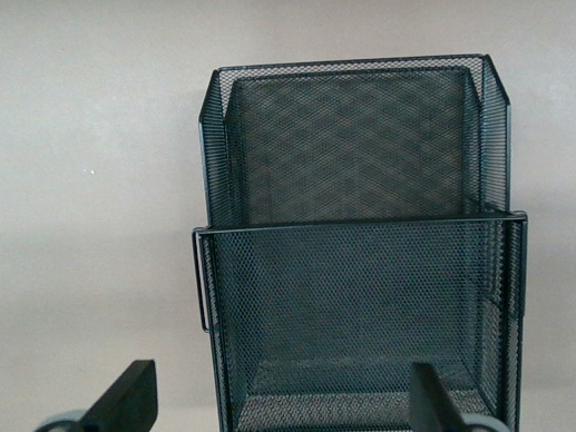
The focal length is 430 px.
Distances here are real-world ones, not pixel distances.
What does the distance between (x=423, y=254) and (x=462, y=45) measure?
22.2 centimetres

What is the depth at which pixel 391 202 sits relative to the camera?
46.5cm

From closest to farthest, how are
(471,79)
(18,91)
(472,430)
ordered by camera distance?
(472,430)
(471,79)
(18,91)

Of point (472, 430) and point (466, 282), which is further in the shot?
point (466, 282)

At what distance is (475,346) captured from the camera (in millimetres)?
433

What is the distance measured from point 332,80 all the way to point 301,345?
29.0cm

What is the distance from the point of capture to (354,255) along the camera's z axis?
18.04 inches

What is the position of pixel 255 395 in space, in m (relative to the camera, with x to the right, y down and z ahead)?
(-0.032, 0.182, 0.436)

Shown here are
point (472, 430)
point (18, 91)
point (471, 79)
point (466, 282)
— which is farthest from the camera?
point (18, 91)

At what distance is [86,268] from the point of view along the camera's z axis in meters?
0.52

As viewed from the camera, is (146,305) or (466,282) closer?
(466,282)

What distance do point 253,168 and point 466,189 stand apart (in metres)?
0.23

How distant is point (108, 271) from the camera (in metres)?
0.51

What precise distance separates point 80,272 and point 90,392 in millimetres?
153

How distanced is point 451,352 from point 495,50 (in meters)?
0.32

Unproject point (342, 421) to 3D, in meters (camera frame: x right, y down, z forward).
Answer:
(0.055, 0.207, 0.428)

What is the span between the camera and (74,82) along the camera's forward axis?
48.2cm

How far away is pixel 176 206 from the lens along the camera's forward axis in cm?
49.3

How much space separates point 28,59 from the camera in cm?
48.3

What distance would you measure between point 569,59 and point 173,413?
60.2 centimetres

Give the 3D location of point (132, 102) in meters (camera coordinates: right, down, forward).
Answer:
(-0.169, -0.123, 0.479)

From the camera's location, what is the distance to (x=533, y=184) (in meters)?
0.45
